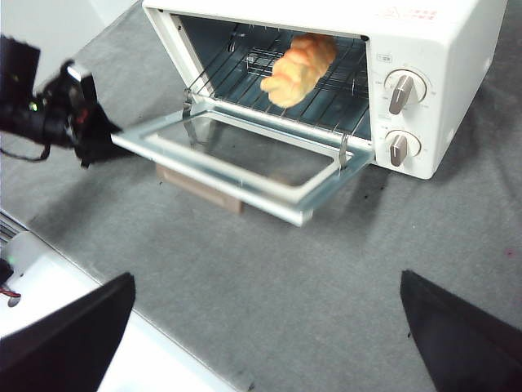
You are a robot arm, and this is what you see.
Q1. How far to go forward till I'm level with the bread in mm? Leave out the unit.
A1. 339

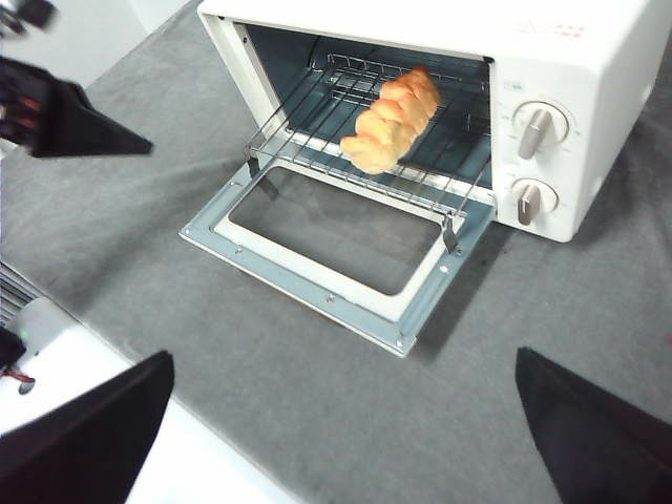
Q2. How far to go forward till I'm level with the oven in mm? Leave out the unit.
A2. 210

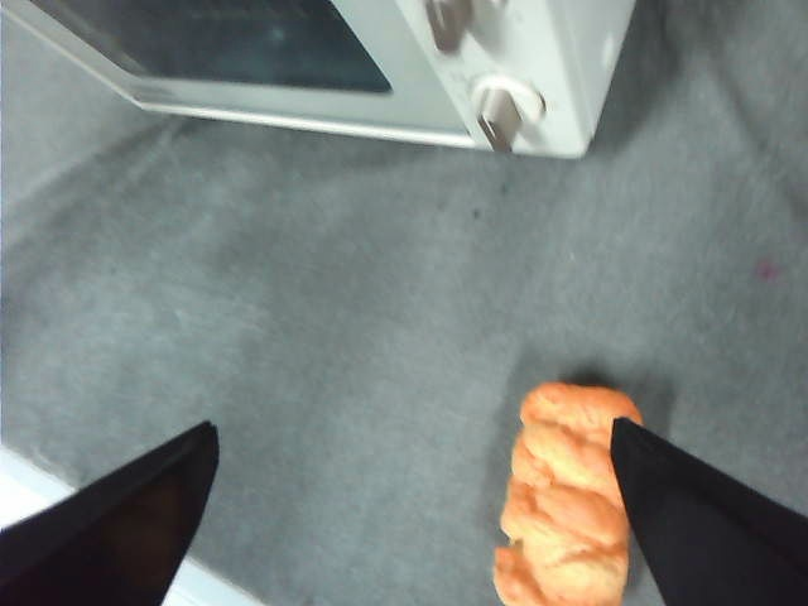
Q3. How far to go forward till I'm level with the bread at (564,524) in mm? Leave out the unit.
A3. 91

